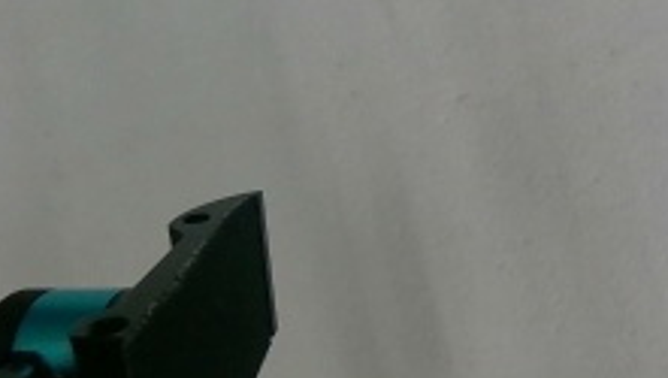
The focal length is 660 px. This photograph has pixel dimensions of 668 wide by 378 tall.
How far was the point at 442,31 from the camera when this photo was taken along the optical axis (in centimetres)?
17.2

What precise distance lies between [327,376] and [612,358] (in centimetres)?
7.6

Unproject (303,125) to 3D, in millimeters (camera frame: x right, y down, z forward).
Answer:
(-7, -16, 174)

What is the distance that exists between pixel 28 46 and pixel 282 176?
70 millimetres

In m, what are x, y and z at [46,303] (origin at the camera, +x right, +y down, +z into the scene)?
(-0.033, 0.013, 0.083)

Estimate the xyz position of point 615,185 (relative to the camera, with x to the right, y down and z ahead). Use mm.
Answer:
(76, -1, 168)

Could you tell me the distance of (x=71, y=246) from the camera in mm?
178

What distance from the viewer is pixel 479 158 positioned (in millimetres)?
171

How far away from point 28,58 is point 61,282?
5.6 centimetres

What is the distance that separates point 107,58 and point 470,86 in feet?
0.303

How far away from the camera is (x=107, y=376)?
6.6 cm

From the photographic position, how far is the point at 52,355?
7.8 cm

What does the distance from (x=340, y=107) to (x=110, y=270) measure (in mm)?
70

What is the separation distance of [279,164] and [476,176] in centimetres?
5.1

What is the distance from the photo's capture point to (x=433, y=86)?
172 mm

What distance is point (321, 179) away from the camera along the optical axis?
0.174 meters

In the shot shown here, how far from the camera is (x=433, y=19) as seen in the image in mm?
172

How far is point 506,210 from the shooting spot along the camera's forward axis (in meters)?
0.170
